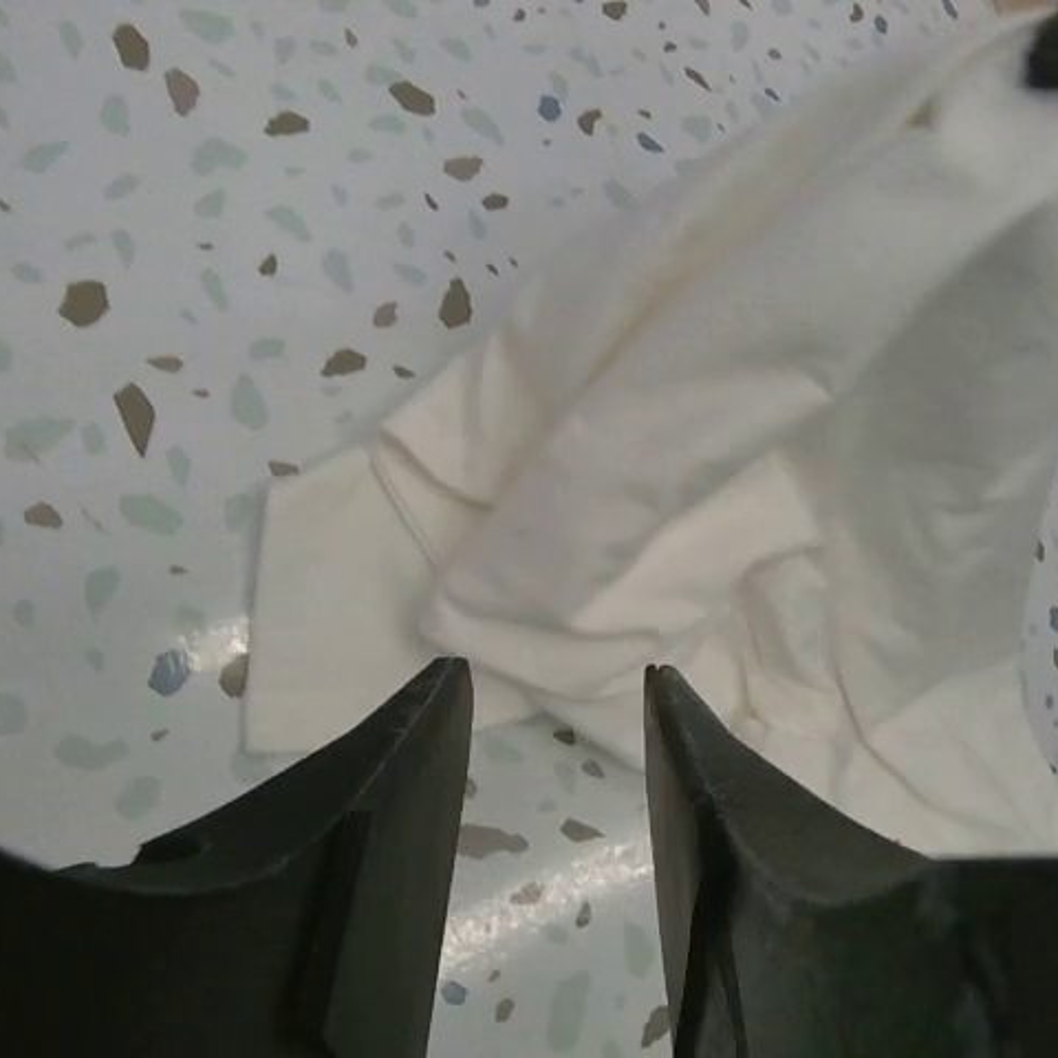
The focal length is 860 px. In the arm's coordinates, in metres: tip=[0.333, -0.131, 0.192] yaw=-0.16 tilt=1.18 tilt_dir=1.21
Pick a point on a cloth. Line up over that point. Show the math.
Cloth: at (728, 362)
Spot straight below the gripper: (349, 737)
Error right in the picture ≈ 0.077 m
Error up in the picture ≈ 0.104 m
Picture right, in the arm's axes = (cos(yaw), sin(yaw)) = (cos(-0.16), sin(-0.16)) = (0.987, -0.159)
Picture up, in the arm's axes = (-sin(yaw), cos(yaw)) = (0.159, 0.987)
Move = error right * picture right + error up * picture up = 0.077 * (0.987, -0.159) + 0.104 * (0.159, 0.987) = (0.093, 0.090) m
Goal = tip + move = (0.333, -0.131) + (0.093, 0.090) = (0.426, -0.041) m
Length of the move = sqrt(0.093^2 + 0.090^2) = 0.129 m
Already lined up (within 0.02 m)? 0.129 >= 0.02, so no
